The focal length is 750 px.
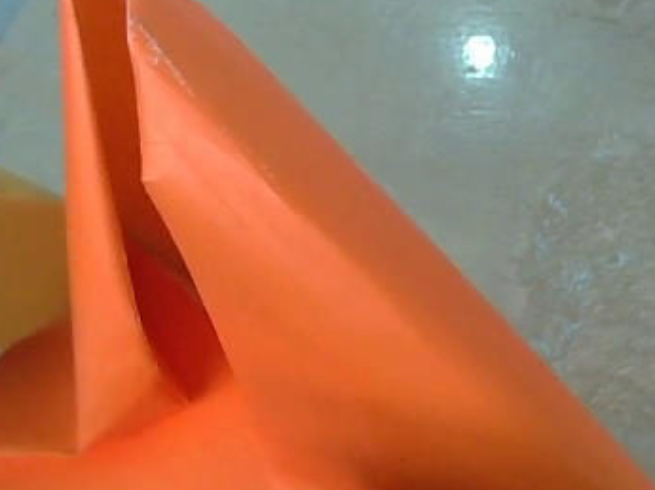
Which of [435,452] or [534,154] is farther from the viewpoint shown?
[534,154]

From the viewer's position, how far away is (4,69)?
22.74 inches

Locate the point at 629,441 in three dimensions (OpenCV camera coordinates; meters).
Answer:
(0.094, 0.061, 0.225)

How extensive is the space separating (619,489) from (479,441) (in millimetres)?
14

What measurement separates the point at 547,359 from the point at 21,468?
6.93 inches

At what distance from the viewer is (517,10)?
0.326 metres

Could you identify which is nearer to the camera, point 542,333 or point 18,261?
point 18,261

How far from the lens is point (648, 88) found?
0.275 meters

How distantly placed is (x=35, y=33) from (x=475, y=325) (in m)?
0.580

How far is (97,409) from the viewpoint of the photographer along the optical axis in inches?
4.64

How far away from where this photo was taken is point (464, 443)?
7.4 cm

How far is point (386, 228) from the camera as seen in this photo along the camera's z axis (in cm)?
7.6

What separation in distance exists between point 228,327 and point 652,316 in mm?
197

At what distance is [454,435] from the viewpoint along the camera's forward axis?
74mm

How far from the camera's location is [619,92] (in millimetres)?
280

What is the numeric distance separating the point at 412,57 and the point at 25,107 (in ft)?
1.024

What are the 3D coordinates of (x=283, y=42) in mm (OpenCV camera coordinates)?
(-23, -108, 407)

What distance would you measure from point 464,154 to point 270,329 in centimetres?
24.4

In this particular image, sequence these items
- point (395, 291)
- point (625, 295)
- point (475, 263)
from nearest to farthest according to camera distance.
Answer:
point (395, 291), point (625, 295), point (475, 263)

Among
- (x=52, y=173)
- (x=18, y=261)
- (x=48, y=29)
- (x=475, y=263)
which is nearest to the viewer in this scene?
(x=18, y=261)

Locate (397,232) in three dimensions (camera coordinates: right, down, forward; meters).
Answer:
(0.007, -0.001, 0.077)

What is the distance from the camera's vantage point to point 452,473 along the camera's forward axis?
0.255 ft
